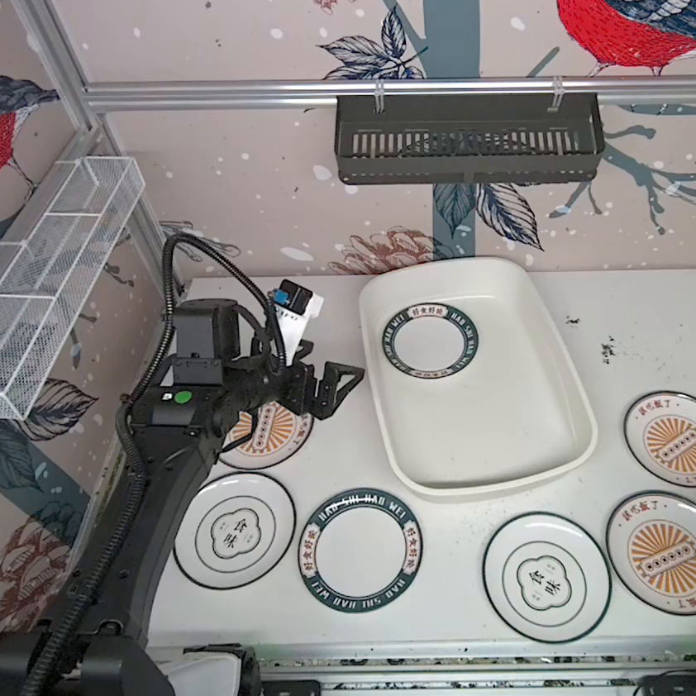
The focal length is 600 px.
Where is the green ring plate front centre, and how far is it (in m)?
(360, 550), 0.882 m
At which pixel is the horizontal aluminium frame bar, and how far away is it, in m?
(92, 88), 0.942 m
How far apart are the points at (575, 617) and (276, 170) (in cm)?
87.0
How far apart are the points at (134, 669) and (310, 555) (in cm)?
47.7
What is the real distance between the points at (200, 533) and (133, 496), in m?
0.462
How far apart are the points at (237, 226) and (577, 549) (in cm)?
84.3
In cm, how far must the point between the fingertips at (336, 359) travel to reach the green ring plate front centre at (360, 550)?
30.0
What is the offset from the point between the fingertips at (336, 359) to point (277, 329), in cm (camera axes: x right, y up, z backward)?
-4.5, 3.8, 13.2
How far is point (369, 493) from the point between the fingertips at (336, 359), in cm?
25.7
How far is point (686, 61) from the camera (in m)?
0.940
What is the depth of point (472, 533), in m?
0.898
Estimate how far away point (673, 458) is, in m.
0.973
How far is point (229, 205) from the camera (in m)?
1.140
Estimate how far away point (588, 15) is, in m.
0.893
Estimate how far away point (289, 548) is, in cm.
87.8
